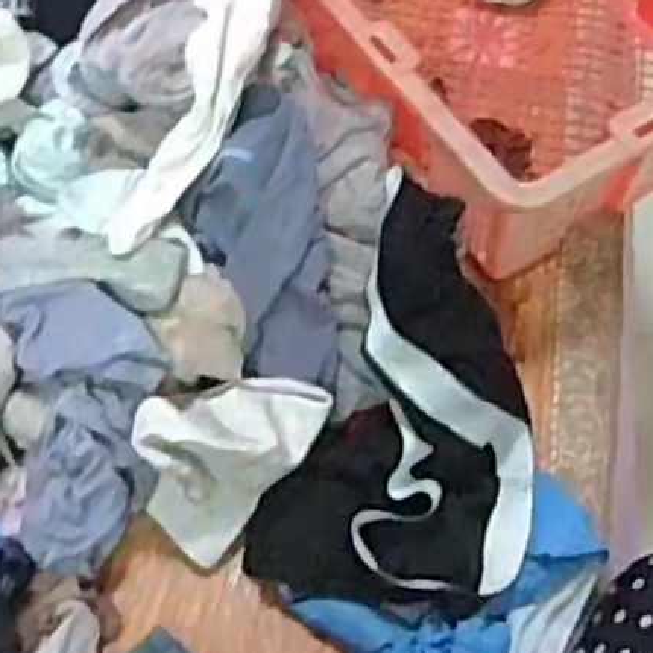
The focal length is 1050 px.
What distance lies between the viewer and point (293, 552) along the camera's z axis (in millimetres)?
682

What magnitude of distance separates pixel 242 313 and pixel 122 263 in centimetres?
8.4

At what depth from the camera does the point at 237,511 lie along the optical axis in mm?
677

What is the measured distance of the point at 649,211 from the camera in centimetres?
186.4

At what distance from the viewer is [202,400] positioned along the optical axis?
0.660 m

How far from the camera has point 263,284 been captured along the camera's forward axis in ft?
2.140

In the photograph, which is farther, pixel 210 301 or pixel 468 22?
pixel 468 22

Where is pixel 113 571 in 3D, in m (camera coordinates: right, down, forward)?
(-0.132, 0.149, 0.685)

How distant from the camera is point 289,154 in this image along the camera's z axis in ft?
2.138

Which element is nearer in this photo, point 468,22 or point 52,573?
point 52,573

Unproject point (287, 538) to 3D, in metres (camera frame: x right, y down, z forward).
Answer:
(-0.024, 0.130, 0.686)

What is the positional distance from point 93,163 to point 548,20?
426 millimetres

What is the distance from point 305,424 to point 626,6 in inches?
19.95

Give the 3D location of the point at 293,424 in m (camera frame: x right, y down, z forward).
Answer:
(-0.019, 0.058, 0.655)

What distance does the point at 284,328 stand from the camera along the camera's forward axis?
25.87 inches

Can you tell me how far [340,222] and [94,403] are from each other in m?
0.189

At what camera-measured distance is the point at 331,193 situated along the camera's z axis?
2.259 feet

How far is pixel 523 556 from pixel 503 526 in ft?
0.079

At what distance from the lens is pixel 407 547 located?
64.6cm

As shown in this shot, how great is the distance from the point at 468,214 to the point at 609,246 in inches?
4.71
